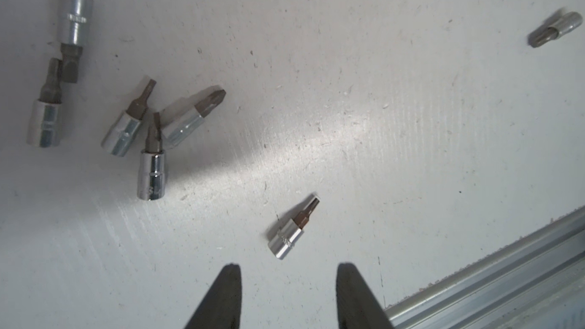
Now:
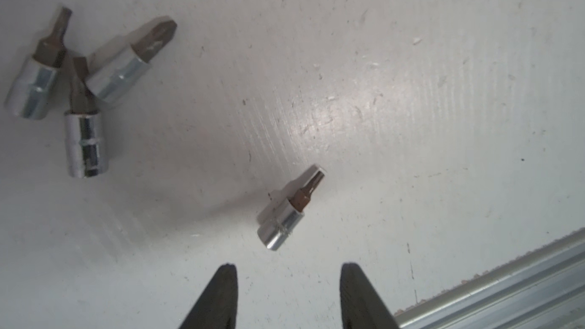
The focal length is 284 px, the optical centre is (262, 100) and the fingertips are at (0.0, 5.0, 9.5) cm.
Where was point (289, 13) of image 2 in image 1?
[300, 86]
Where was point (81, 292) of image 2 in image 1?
[122, 296]
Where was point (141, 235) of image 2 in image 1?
[177, 247]
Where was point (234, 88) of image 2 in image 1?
[259, 136]
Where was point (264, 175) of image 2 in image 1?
[275, 200]
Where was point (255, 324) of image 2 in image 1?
[258, 326]
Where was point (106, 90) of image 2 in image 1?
[174, 136]
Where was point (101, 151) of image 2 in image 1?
[162, 180]
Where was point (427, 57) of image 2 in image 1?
[392, 117]
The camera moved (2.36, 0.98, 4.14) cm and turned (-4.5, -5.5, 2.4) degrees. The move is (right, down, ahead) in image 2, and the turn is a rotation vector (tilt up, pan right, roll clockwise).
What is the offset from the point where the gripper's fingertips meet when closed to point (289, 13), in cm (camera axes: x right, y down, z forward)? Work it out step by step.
Match in image 1: (300, 86)
Lens distortion: small, but non-square pixels can throw off triangulation
Depth by eye ≈ 10.4 cm
Right of the camera ≈ 1.0 cm
Down from the camera ≈ -3.0 cm
Offset = (right, down, depth) − fingertips = (1.0, -3.0, 10.4) − (0.0, 5.0, 9.5) = (1.0, -8.0, 0.9) cm
Is that point where the fingertips would close? no
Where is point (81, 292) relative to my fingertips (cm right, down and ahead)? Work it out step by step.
Match in image 1: (122, 296)
Lens distortion: small
With the camera's turn undone = (122, 296) rotated by (4.5, 5.5, -2.4) degrees = (167, 263)
Disparity in x = 167 − 81 = 86 px
Pixels from centre = 167 − 262 = -95 px
Depth = (focal length × move right − pixels from centre × move ahead) ÷ disparity = (284 × 2.36 − (-95) × 4.14) ÷ 86 = (670.24 − (-393.3)) ÷ 86 = 1063.54 ÷ 86 = 12.4 cm
Right of the camera ≈ -8.0 cm
Down from the camera ≈ 7.9 cm
Offset = (right, down, depth) − fingertips = (-8.0, 7.9, 12.4) − (0.0, 5.0, 9.5) = (-8.0, 2.9, 2.9) cm
Is that point where the fingertips would close? no
